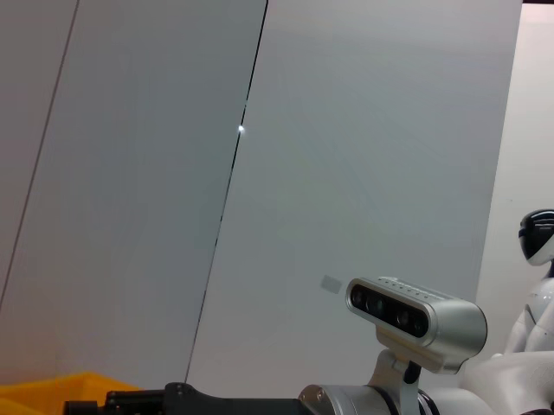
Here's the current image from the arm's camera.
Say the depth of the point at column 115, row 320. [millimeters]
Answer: Around 633 mm.
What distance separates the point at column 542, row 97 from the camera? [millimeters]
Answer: Around 2679 mm.
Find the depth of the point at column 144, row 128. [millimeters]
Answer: Around 629 mm.
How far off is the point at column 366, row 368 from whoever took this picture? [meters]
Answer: Around 0.761 m.
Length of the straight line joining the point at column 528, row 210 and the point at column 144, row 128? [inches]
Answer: Around 94.8 in.
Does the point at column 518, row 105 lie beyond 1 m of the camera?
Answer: Yes.
